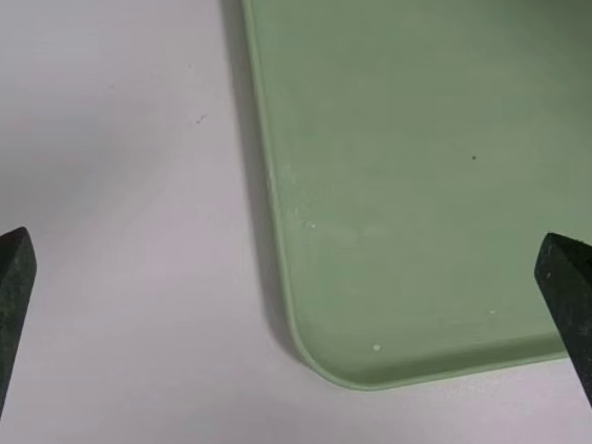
Seen from the camera, the spot at pixel (187, 287) lies at a depth of 10.7 inches.
The estimated depth of the flat green tray at (505, 103) from the camera is 11.7 inches.
The straight-line distance between the flat green tray at (505, 103) and the spot at pixel (294, 258) is 4.3 inches.
The spot at pixel (253, 241) sits 10.9 inches from the camera.
